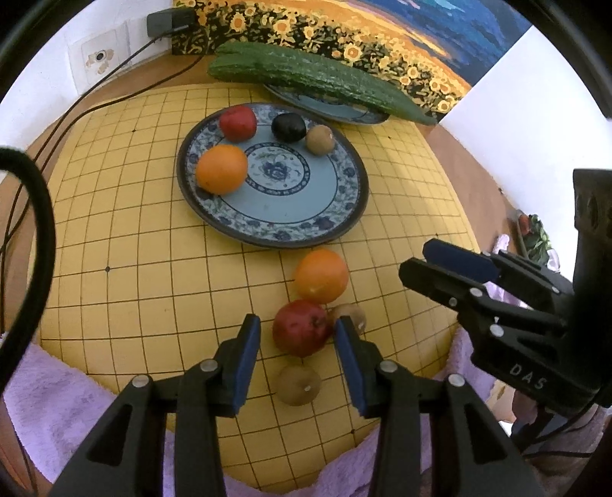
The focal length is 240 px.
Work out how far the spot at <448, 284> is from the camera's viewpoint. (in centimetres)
10.5 centimetres.
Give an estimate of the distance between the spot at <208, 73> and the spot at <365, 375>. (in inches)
10.2 inches.
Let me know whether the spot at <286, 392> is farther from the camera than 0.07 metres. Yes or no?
Yes.
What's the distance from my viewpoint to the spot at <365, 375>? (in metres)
0.072 metres.
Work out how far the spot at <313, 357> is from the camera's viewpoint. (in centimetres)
13.7 centimetres.
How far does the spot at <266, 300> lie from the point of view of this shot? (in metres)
0.141 metres.
